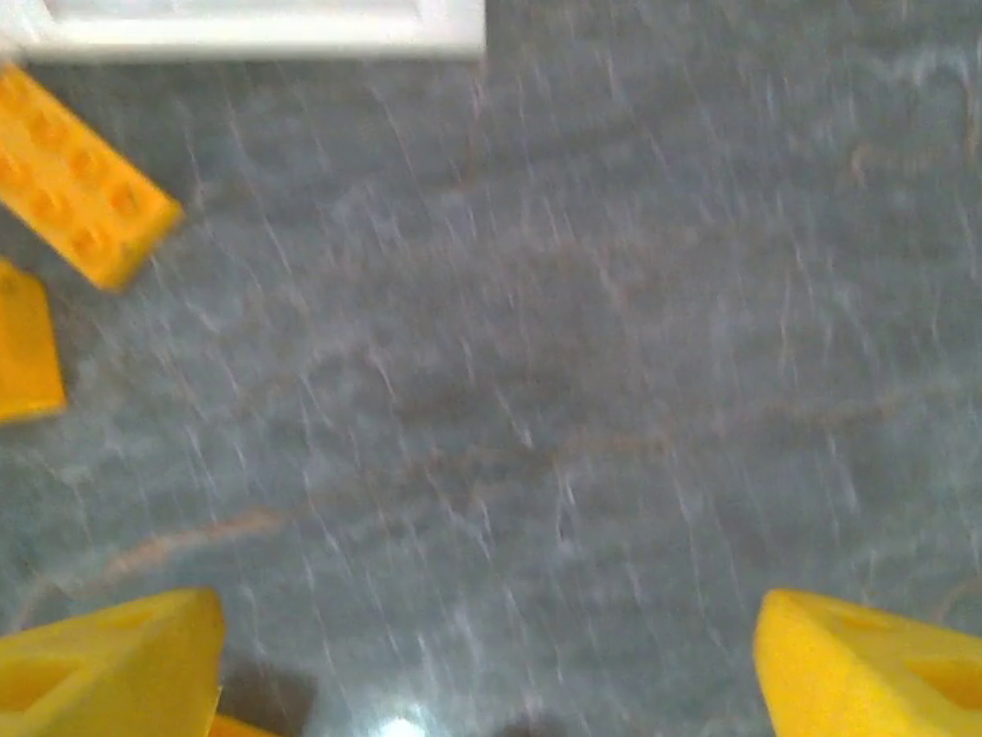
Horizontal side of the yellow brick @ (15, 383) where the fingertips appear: right
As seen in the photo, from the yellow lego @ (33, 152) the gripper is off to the right.
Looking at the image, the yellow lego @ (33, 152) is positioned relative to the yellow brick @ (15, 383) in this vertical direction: up.
